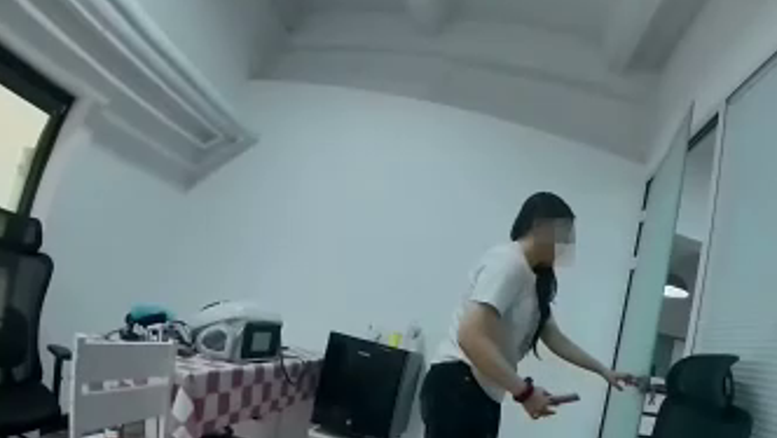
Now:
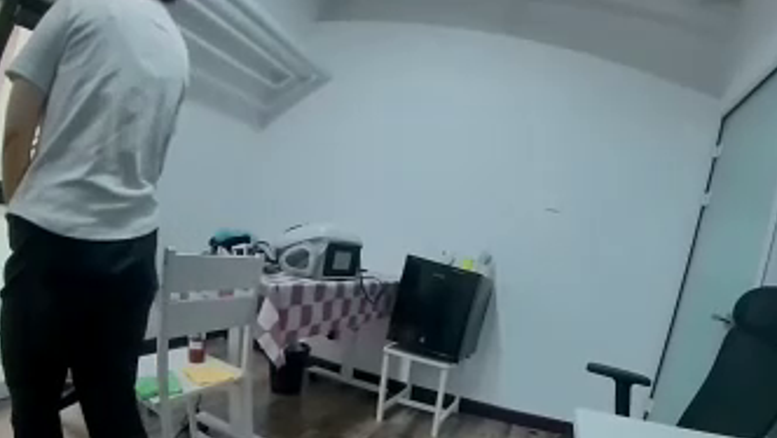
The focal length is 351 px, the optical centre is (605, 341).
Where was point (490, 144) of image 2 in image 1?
[417, 213]
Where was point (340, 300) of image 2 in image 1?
[260, 385]
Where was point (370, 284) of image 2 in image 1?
[292, 364]
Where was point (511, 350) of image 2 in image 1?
hidden
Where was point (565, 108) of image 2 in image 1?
[492, 177]
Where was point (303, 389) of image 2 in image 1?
out of view
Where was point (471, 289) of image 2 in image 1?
[399, 366]
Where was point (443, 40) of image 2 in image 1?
[372, 106]
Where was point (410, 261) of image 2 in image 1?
[334, 338]
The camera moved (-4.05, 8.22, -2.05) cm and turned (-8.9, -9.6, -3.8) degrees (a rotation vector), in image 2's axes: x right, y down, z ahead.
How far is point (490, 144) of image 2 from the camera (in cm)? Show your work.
In image 1: (417, 213)
Lens distortion: too large to triangulate
Depth by eye ≈ 202.4 cm
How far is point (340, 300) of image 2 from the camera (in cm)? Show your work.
In image 1: (260, 385)
Lens distortion: too large to triangulate
Depth by eye ≈ 132.9 cm
